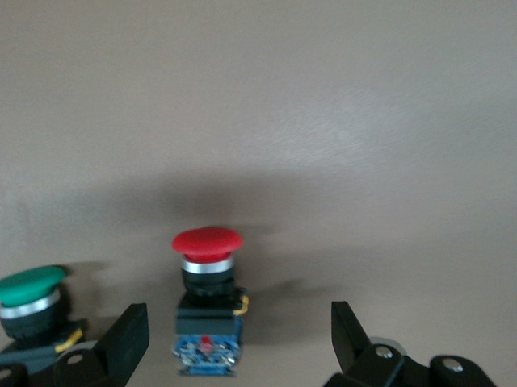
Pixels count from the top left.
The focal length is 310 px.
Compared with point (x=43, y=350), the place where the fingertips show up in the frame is higher.
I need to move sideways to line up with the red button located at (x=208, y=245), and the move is 2 cm left.
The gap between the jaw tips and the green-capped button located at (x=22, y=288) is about 13 cm.
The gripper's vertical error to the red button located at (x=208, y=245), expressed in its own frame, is 3 cm up.
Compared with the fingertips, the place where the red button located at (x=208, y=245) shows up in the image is higher.
